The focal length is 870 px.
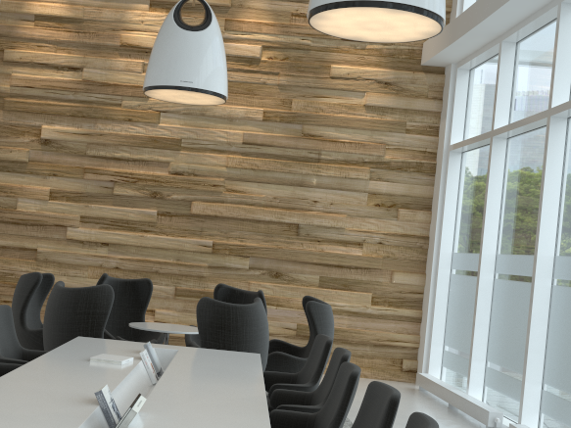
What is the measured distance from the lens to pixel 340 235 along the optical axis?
11.8 m

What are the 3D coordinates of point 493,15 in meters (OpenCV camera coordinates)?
(2.18, -2.09, 9.39)

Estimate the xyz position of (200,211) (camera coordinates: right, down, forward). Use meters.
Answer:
(-1.16, -0.04, 11.79)

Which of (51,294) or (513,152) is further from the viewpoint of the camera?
(513,152)

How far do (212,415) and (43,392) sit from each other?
2.98ft

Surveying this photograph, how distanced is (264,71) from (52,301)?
5385 millimetres

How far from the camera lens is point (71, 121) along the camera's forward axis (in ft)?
39.0

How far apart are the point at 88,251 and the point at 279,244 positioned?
2.62 meters

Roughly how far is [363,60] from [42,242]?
5045 mm

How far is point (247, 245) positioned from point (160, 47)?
3.77 metres

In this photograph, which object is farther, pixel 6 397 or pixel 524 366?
pixel 524 366

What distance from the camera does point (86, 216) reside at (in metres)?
11.8

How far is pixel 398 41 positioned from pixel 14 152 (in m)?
7.33

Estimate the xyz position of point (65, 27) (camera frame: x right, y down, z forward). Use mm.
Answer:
(-3033, -2557, 11928)

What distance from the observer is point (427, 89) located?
11.9m

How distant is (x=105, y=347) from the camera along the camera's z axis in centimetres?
650

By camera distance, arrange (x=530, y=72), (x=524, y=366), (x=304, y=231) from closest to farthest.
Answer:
1. (x=524, y=366)
2. (x=530, y=72)
3. (x=304, y=231)

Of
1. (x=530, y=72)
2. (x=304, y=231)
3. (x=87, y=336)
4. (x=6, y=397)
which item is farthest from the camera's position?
(x=304, y=231)

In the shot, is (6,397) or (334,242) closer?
(6,397)

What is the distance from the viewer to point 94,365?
5.51 meters

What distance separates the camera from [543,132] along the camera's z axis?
9053 millimetres

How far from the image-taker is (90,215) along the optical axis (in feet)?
38.7

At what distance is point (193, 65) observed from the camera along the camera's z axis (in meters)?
8.63
